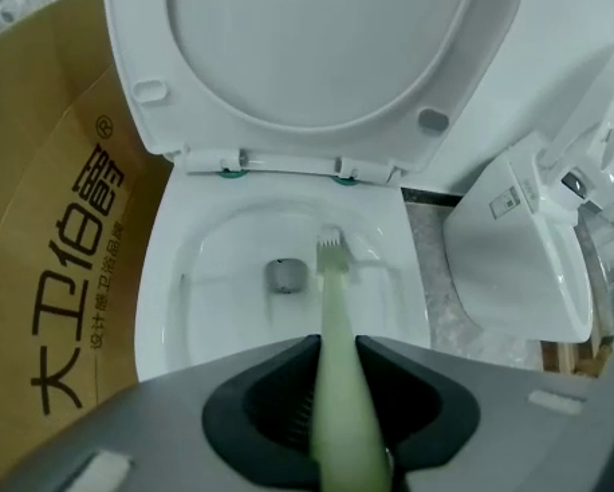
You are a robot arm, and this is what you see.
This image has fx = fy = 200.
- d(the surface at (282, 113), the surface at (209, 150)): 4.0 inches
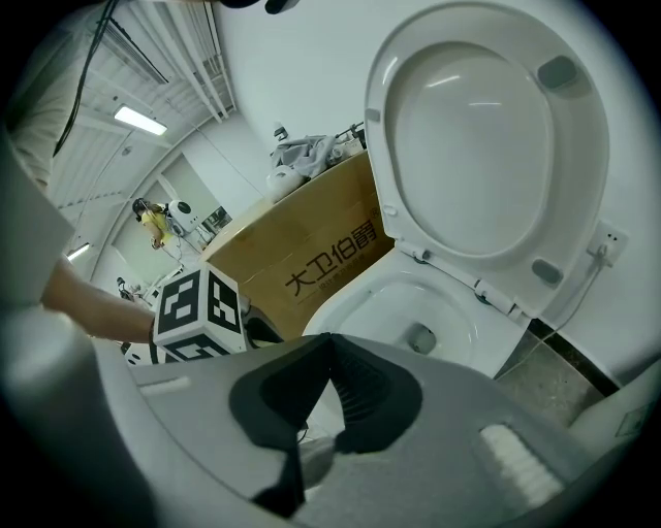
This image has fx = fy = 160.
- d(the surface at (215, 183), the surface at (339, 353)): 148.4 inches
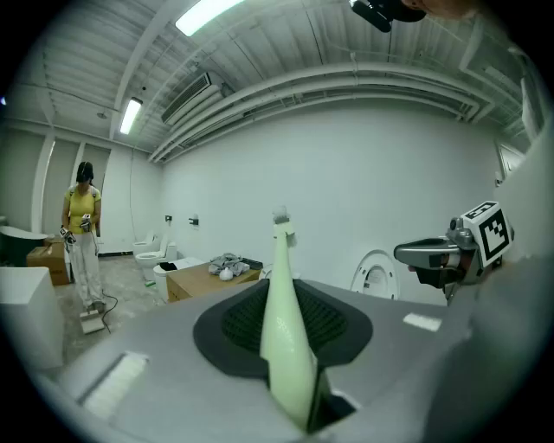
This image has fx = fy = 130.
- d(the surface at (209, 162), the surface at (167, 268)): 63.9 inches
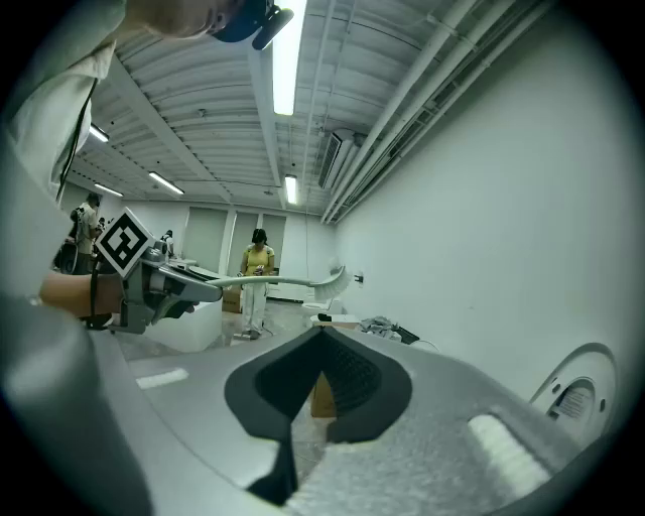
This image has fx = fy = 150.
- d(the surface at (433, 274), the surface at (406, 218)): 25.7 inches
